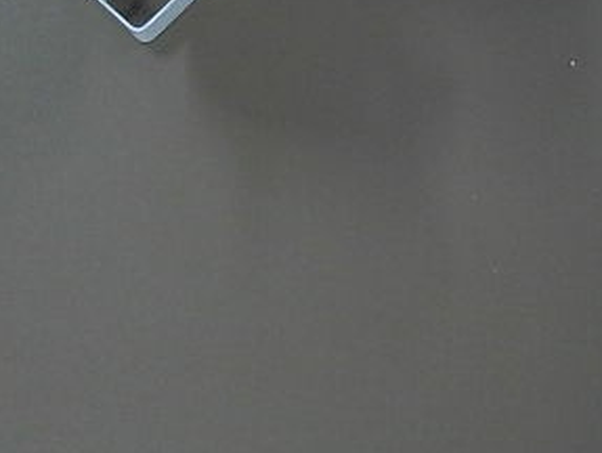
pixel (418,399) z-depth = 37.3 centimeters.
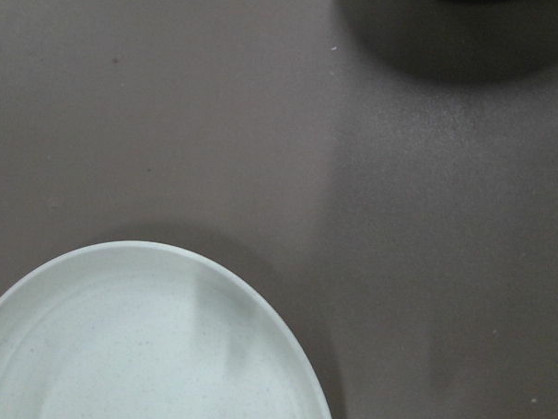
pixel (527,307) z-depth = 18.4 centimeters.
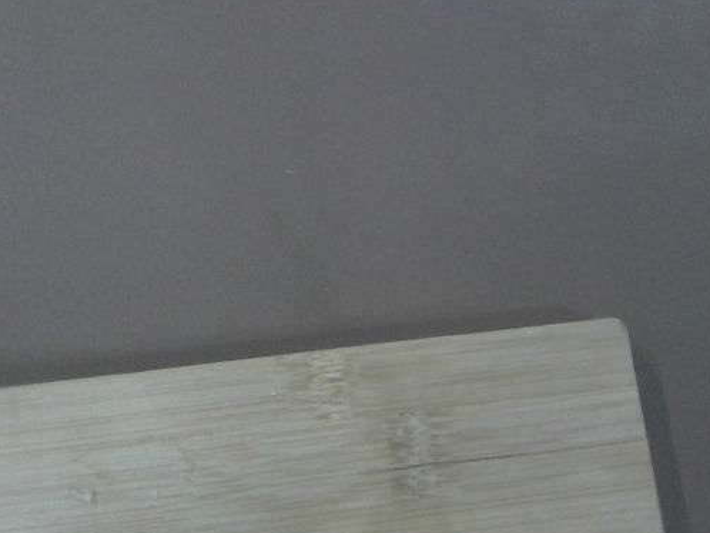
pixel (565,435) z-depth = 17.3 centimeters.
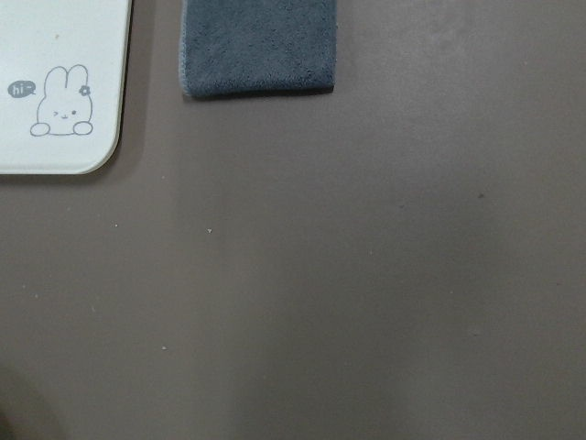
pixel (297,104) z-depth = 32.8 centimeters.
